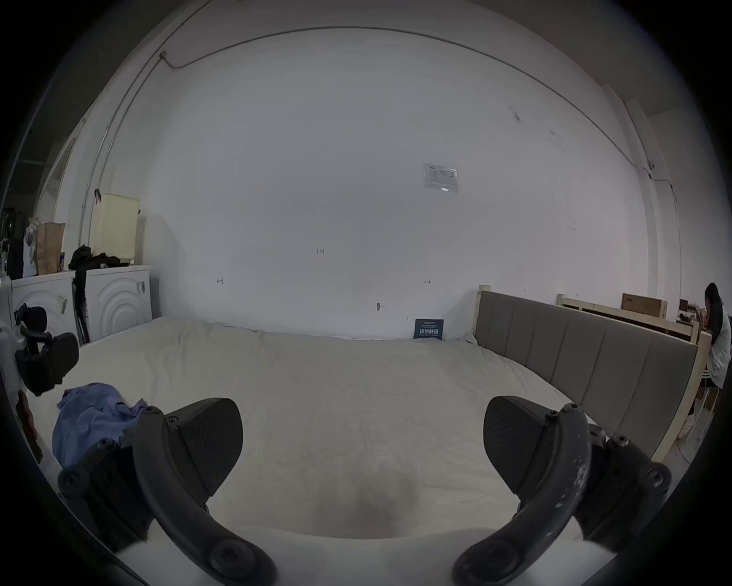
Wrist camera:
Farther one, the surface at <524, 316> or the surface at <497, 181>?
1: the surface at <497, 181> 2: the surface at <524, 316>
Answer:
1
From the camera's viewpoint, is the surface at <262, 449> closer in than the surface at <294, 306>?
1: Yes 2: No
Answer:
1
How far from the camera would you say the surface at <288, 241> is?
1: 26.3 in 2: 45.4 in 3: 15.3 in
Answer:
2
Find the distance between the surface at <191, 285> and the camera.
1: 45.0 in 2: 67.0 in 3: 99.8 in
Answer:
1
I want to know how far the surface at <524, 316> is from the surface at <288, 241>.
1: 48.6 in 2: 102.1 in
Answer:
1
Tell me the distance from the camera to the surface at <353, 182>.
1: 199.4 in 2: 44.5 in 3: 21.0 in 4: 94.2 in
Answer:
2
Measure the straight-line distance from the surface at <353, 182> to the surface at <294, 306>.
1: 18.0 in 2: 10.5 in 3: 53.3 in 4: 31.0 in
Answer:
4
